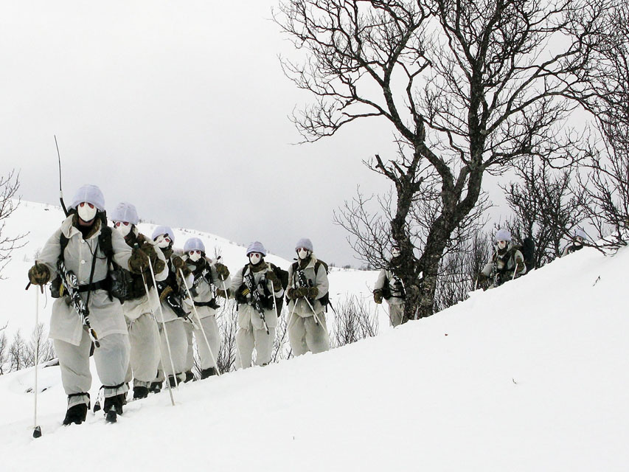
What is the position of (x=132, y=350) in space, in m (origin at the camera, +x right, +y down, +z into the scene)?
(-2.10, 1.33, 6.41)

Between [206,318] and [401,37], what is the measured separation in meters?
6.58

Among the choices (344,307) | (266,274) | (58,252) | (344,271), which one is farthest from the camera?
(344,271)

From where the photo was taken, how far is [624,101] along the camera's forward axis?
6.08 m

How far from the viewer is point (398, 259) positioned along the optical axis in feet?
35.9

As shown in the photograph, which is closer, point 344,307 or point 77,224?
point 77,224

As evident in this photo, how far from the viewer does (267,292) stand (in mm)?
8710

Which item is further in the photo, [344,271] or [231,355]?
[344,271]

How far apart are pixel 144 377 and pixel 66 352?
1813 millimetres

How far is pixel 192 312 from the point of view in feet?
27.1

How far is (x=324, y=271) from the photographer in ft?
30.3

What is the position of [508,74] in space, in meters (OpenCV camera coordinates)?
(3.66, -3.05, 10.34)

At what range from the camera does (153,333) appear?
650cm

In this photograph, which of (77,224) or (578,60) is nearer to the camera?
(77,224)

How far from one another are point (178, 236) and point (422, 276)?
61.6 meters

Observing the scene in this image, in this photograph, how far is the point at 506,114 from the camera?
1038 centimetres

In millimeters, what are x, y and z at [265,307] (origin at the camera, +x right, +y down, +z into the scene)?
(-768, 1126, 8742)

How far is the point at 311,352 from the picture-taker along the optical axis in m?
9.14

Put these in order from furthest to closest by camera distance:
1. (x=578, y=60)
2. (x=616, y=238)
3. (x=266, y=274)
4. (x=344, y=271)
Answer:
1. (x=344, y=271)
2. (x=578, y=60)
3. (x=266, y=274)
4. (x=616, y=238)

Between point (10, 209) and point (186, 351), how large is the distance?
6851mm

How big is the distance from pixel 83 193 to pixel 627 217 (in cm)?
499

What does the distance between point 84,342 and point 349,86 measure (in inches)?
313

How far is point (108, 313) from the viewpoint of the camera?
15.6 feet
